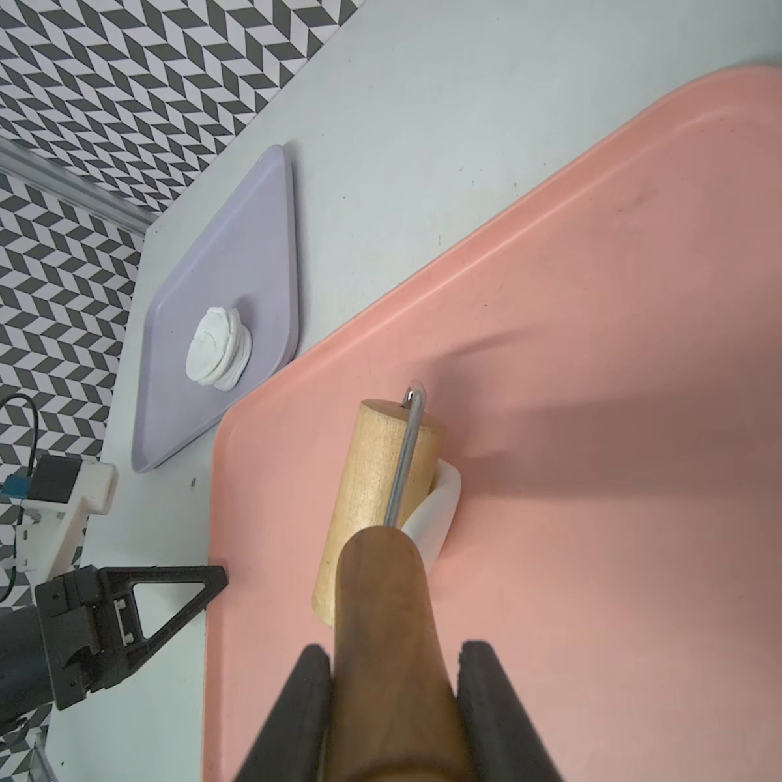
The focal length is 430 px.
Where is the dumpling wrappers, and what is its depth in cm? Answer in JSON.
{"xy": [217, 348], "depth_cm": 36.9}
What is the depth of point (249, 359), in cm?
36.3
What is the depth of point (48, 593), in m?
0.272
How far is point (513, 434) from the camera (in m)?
0.195
